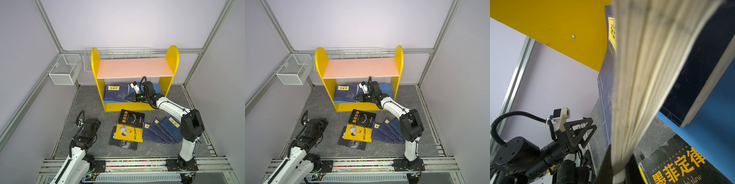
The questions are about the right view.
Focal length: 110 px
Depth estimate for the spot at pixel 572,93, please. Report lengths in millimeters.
633
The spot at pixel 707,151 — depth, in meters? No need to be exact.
0.10
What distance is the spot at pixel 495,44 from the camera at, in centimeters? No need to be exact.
44
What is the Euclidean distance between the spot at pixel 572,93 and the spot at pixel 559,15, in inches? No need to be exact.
19
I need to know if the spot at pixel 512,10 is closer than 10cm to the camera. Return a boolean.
False
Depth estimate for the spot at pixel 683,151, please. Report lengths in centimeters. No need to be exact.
21
